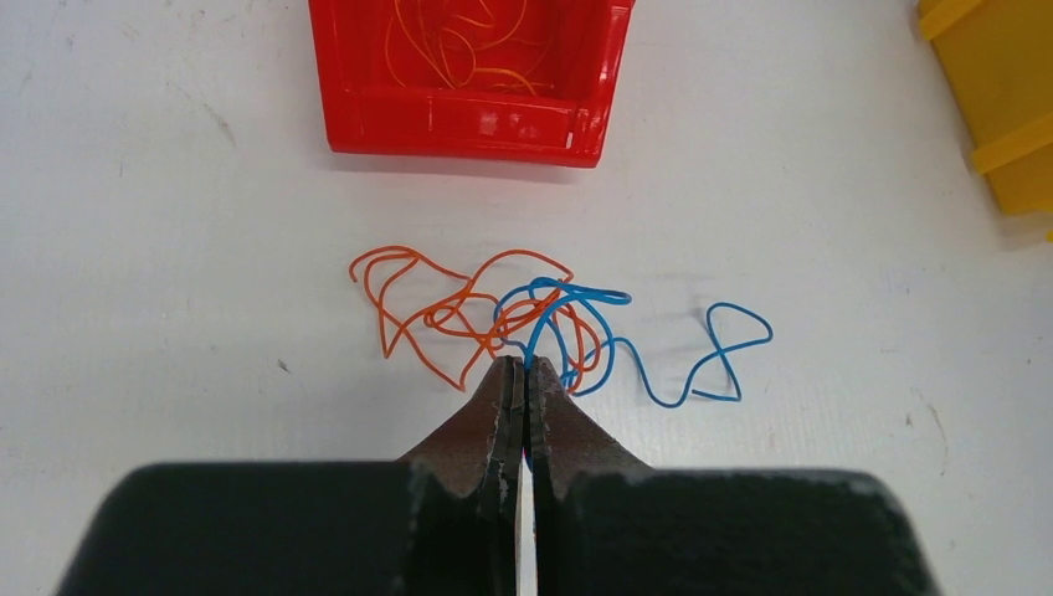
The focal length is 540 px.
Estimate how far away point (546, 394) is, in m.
0.11
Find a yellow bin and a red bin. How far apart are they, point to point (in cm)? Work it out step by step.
Yellow bin: pixel (989, 36), depth ≈ 31.1 cm
Red bin: pixel (400, 61), depth ≈ 26.2 cm
Offset in the image plane ≈ 34.0 cm
Depth offset = 31.1 - 26.2 = 4.9 cm
Straight-line distance = √(offset in the image plane² + depth offset²) = √(34.0² + 4.9²) = 34.4 cm
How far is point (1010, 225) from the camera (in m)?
0.31
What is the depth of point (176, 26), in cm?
26.7
